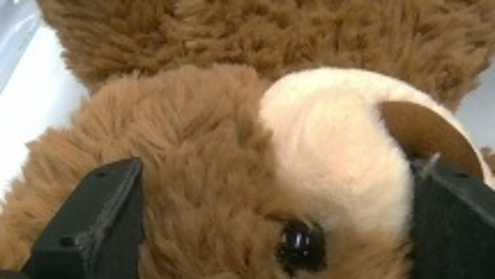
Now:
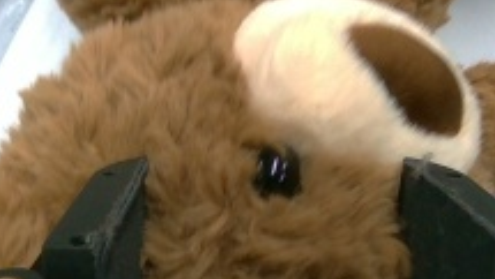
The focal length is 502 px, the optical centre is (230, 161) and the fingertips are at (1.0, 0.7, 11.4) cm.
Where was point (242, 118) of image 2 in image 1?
[268, 189]
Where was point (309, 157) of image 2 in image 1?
[336, 232]
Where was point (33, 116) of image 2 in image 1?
[42, 171]
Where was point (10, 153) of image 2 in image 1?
[18, 208]
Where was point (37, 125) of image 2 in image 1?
[48, 183]
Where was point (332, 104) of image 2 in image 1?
[363, 179]
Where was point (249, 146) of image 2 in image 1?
[274, 218]
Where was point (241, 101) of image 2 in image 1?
[268, 171]
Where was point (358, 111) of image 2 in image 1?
[387, 188]
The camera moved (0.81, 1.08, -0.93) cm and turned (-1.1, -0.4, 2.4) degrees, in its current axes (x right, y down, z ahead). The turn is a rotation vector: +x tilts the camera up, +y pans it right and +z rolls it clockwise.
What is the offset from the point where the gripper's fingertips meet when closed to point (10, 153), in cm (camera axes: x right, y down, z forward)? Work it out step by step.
Same point in image 1: (18, 208)
Lens distortion: small
With the camera's turn undone = (18, 208) rotated by (1.1, 0.4, -2.4) degrees = (24, 207)
Shift in y = 207 − 153 = 54 px
Pixels from centre = 207 − 161 = 46 px
Depth = (focal length × move down − pixels from centre × move ahead) ÷ shift = (502 × 1.08 − 46 × (-0.93)) ÷ 54 = (542.16 − (-42.78)) ÷ 54 = 584.94 ÷ 54 = 10.8 cm
Right of the camera = (x − centre x) × depth ÷ focal length = (10 − 230) × 10.8 ÷ 502 = -4.7 cm
Down from the camera = (y − centre y) × depth ÷ focal length = (153 − 161) × 10.8 ÷ 502 = -0.2 cm
Offset = (right, down, depth) − fingertips = (-4.7, -0.2, 10.8) − (1.0, 0.7, 11.4) = (-5.7, -0.9, -0.6) cm
Between the fingers? no
